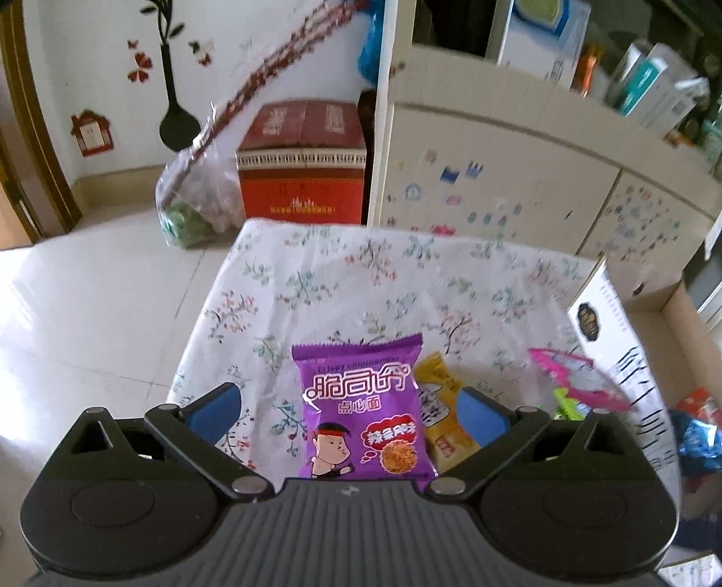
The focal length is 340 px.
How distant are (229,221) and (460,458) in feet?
2.333

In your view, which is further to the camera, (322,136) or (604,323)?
(322,136)

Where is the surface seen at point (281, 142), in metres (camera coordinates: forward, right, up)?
(0.472, -0.107, 0.261)

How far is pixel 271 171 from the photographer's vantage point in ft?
1.639

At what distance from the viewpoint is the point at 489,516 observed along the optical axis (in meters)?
0.050

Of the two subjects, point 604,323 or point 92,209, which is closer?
point 604,323

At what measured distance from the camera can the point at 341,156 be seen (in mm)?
485

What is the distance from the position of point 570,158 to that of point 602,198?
0.247 ft

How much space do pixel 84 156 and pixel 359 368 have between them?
111.9 cm

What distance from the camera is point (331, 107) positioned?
0.600m

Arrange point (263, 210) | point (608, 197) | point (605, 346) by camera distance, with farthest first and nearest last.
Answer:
point (263, 210) → point (608, 197) → point (605, 346)

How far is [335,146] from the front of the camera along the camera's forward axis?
1.572ft

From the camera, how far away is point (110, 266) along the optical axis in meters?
0.710

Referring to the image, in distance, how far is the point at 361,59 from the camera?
560mm

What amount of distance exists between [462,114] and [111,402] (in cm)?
70.2

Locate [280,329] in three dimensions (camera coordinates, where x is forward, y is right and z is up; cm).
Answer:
(28.0, -5.9, -1.6)

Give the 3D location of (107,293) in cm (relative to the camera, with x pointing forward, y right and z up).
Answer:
(65.6, -58.6, 4.1)

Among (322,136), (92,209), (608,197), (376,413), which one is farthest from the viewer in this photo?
(92,209)

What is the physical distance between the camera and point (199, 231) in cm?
71.7

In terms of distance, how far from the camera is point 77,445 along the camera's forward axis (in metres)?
0.062

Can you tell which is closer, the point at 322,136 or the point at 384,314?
the point at 384,314

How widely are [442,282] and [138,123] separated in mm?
911

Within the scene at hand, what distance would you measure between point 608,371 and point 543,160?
21.7 cm
